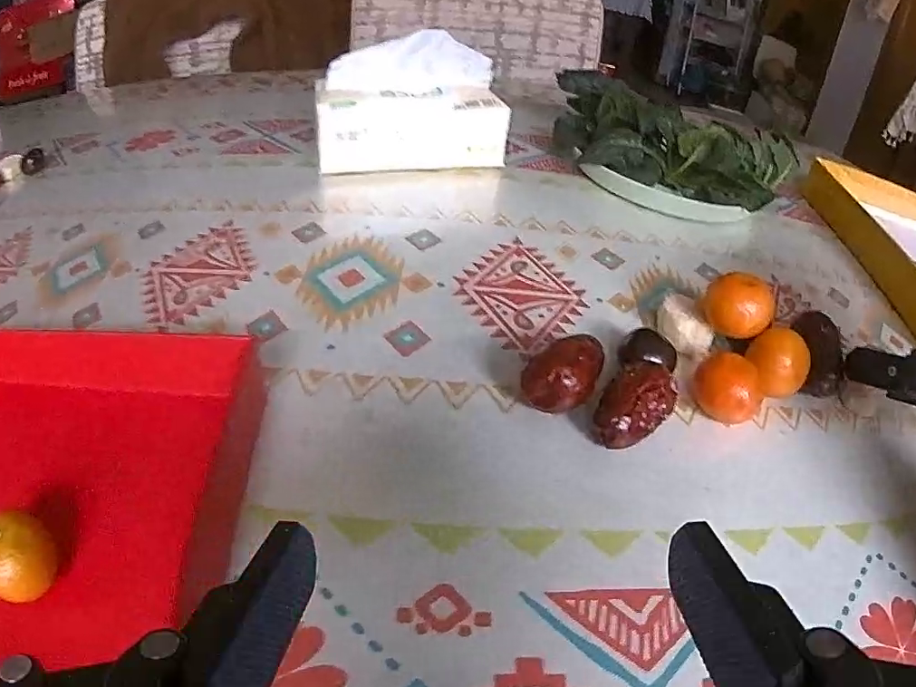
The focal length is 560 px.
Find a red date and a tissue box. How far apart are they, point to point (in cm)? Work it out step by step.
Red date: pixel (558, 379), depth ≈ 22.2 cm
Tissue box: pixel (452, 125), depth ≈ 36.9 cm
Gap across the image ≈ 18.9 cm
Depth gap = 36.9 − 22.2 = 14.7 cm
Straight-line distance = √(gap across the image² + depth gap²) = √(18.9² + 14.7²) = 23.9 cm
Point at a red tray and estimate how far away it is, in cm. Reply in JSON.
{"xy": [125, 437], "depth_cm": 19.7}
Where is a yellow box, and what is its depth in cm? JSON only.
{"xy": [840, 191], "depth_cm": 42.3}
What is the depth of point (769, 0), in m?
2.822
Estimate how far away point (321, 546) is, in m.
0.184
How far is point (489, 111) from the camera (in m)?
0.369
